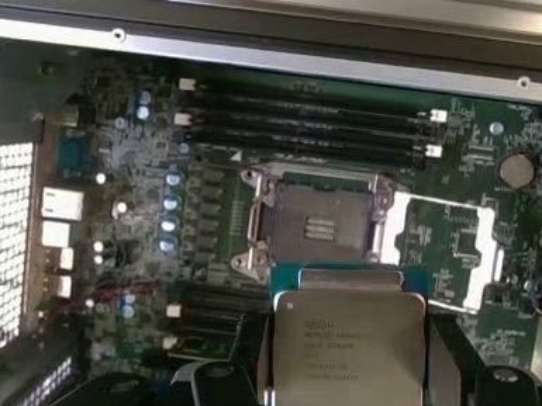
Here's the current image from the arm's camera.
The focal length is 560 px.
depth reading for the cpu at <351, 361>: 160 mm
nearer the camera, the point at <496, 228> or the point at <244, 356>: the point at <244, 356>
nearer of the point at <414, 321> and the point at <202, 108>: the point at <414, 321>
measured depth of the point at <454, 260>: 342 mm
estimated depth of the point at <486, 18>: 336 mm
